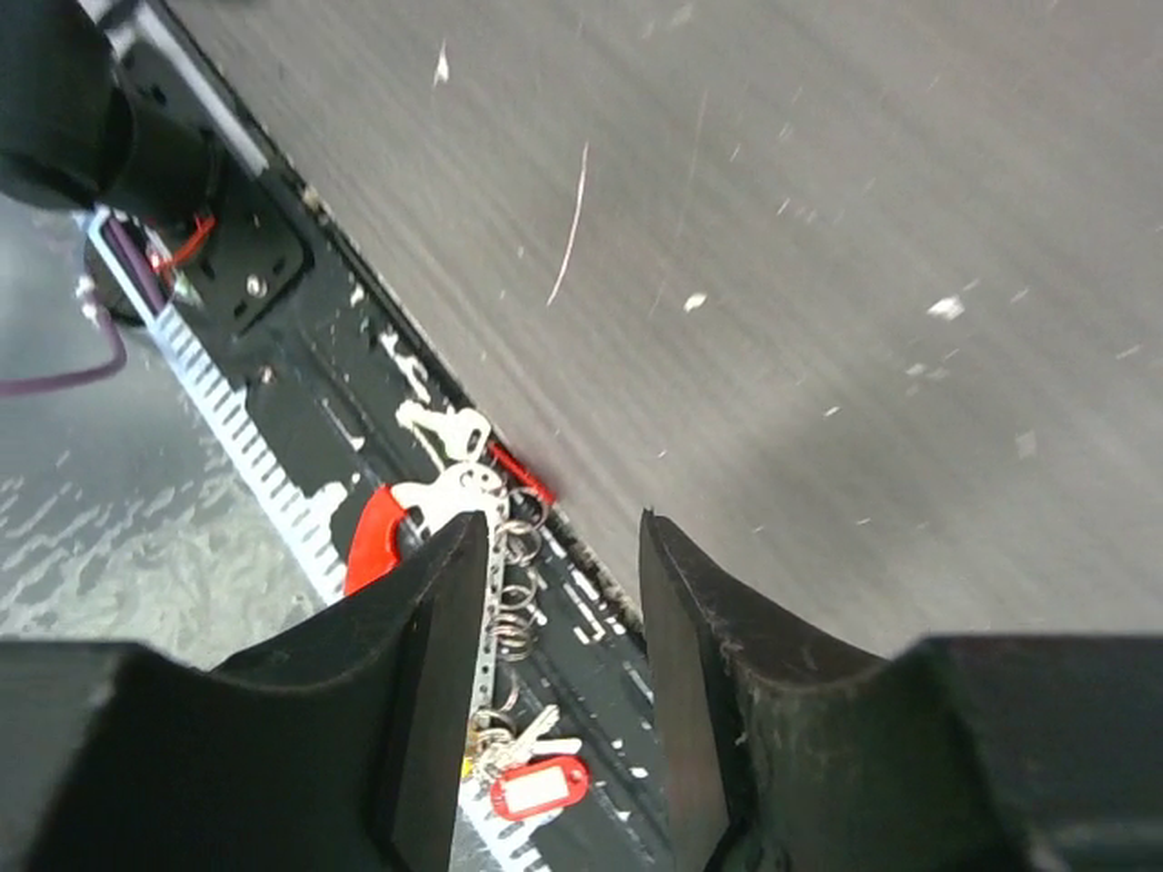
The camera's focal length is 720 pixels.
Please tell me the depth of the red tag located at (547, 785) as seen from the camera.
It's 345 millimetres away.
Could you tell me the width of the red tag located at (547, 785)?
24 millimetres wide.
